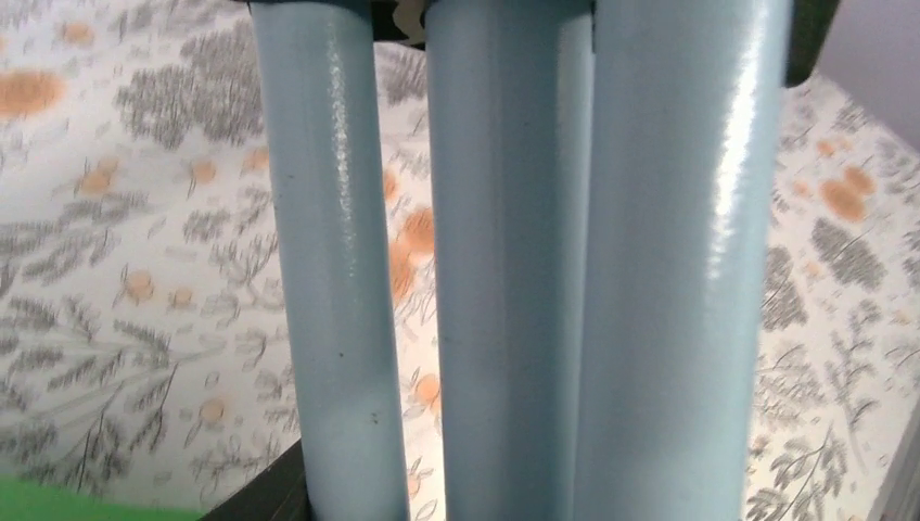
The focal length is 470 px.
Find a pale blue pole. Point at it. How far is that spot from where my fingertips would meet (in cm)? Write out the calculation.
Where the fingertips would meet: at (470, 429), depth ≈ 9.5 cm
Pale blue pole: at (315, 40), depth ≈ 5.7 cm
Ahead = object depth − fingertip depth = 5.7 − 9.5 = -3.8 cm
Right of the fingertips ≈ -2.0 cm
Down from the fingertips ≈ -6.1 cm
Distance = √(ahead² + right² + down²) = √((-3.8)² + (-2.0)² + (-6.1)²) = 7.5 cm
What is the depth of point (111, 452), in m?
0.180
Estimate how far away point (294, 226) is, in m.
0.061
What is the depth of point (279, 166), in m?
0.061
